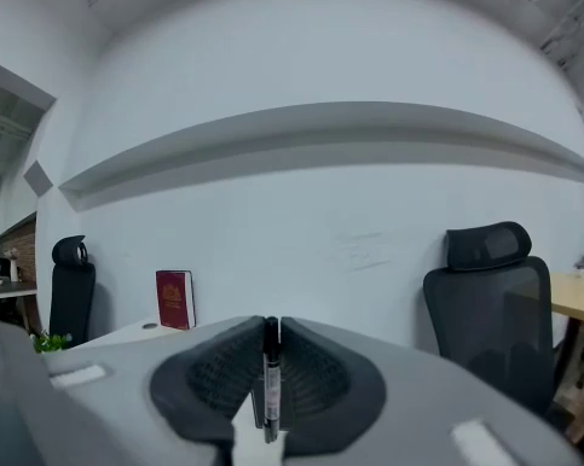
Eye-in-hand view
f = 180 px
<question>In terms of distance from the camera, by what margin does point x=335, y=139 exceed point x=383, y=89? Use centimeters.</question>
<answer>Point x=335, y=139 sits 15.6 cm further back.</answer>
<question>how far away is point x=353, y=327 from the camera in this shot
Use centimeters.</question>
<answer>About 59.8 cm from the camera.</answer>
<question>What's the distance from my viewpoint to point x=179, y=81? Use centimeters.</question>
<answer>That's 53.5 cm.</answer>
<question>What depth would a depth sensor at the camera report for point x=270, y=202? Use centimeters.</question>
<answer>That's 63.9 cm.</answer>
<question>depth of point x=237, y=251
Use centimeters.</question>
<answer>It's about 63.5 cm away.</answer>
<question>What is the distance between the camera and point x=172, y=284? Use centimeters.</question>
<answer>58.3 cm.</answer>
